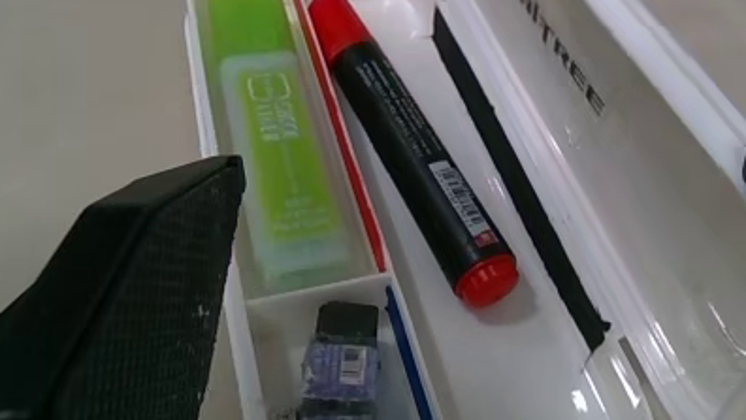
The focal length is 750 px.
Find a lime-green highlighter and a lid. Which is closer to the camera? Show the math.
Lime-green highlighter: at (294, 219), depth ~ 19.6 cm
Lid: at (249, 21), depth ~ 24.5 cm
Compare the depths: 19.6 < 24.5
Answer: lime-green highlighter
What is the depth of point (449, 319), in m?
0.20
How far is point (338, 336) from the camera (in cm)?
17.9
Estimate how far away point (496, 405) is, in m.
0.19
